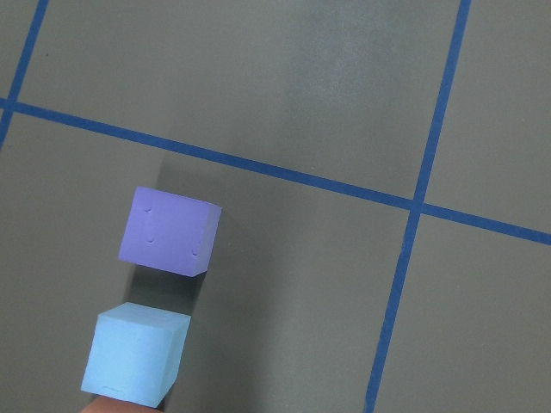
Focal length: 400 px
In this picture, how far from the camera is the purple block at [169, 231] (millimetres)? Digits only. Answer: 314
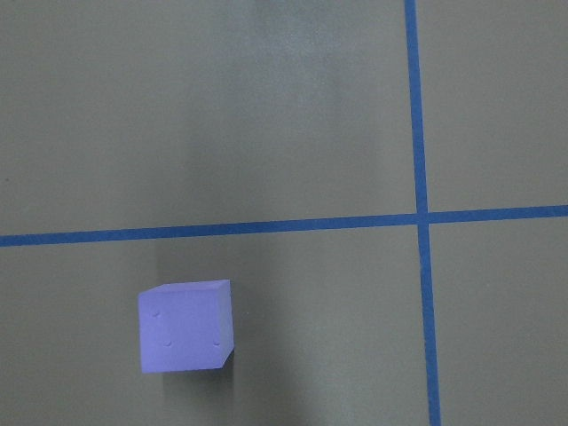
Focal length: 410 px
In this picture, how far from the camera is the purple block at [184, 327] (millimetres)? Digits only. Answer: 310
